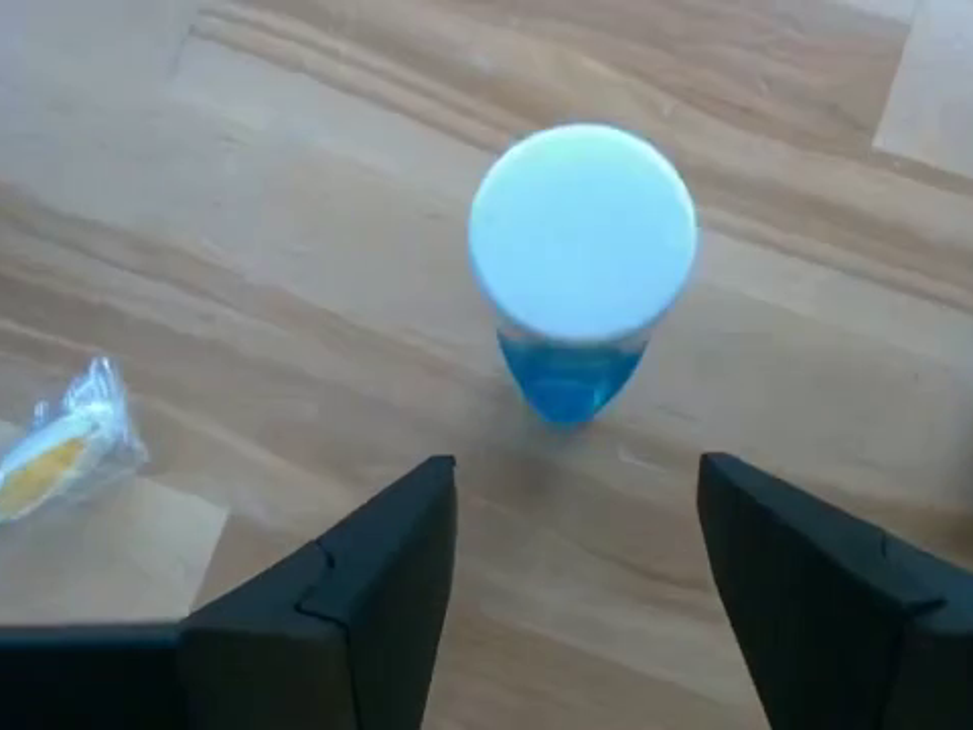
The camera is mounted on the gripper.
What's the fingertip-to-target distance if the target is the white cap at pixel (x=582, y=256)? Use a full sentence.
The Euclidean distance from the gripper fingertips to the white cap at pixel (x=582, y=256) is 5.4 centimetres.
